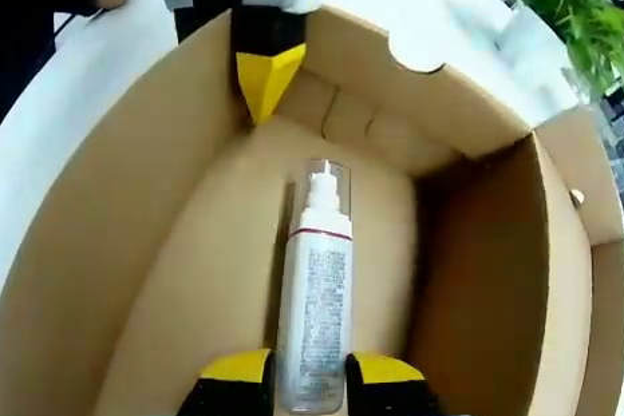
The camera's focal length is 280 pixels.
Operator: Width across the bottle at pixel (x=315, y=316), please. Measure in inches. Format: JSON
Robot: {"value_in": 1.2}
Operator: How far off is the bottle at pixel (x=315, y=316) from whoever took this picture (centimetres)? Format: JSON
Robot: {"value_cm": 11.2}
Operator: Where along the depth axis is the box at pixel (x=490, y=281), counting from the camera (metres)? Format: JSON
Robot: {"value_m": 0.111}
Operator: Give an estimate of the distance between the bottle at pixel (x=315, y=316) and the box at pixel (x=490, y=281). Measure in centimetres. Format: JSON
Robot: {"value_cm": 8.5}
